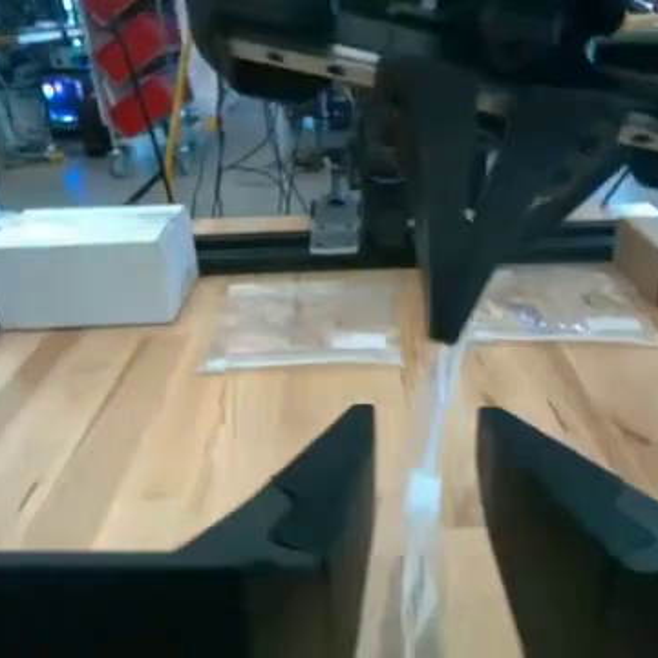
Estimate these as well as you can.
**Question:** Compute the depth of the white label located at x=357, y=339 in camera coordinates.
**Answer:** That's 0.499 meters.

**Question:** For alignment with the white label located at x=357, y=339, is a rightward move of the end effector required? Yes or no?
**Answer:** No

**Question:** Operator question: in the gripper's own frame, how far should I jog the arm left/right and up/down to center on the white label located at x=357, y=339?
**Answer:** It's 0.027 meters left and 0.119 meters down in the gripper's frame.

